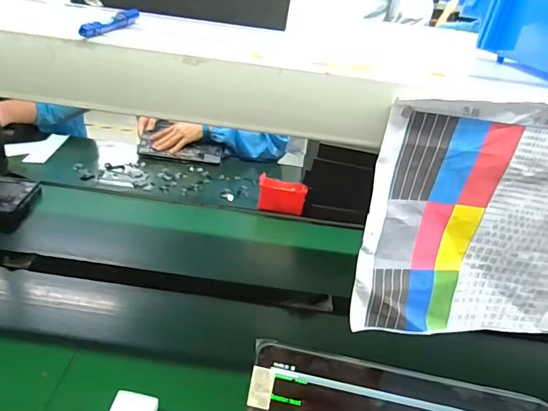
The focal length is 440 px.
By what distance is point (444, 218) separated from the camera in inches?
14.81

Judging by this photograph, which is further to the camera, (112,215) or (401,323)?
(112,215)

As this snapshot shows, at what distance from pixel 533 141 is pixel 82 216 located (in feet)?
2.94

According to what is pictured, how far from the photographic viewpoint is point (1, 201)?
35.47 inches

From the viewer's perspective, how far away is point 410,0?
162.0 centimetres

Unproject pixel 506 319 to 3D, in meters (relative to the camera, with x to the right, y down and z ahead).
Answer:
(0.219, 0.110, 0.427)

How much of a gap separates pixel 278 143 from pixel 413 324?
1129 mm

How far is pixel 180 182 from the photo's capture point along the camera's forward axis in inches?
47.97

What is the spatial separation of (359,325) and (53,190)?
89.2 centimetres

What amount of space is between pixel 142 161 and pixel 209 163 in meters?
0.21

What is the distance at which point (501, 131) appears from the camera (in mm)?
339

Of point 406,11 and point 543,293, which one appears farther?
point 406,11

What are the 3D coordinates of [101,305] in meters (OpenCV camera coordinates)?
(-0.301, 0.174, 0.725)

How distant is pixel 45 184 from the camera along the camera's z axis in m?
1.03

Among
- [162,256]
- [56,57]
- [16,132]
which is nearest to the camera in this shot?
[56,57]

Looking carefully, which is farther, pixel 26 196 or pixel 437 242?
pixel 26 196

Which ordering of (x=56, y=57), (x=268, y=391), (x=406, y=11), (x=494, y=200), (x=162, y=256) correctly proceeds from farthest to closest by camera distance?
(x=406, y=11)
(x=162, y=256)
(x=494, y=200)
(x=56, y=57)
(x=268, y=391)

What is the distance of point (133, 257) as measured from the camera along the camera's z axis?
90.1cm

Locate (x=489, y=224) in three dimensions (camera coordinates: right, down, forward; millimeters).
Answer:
(178, 18, 380)

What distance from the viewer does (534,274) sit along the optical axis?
1.321 ft

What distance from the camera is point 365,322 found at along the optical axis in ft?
1.26

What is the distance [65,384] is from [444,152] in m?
0.55

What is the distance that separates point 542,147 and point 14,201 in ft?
3.13
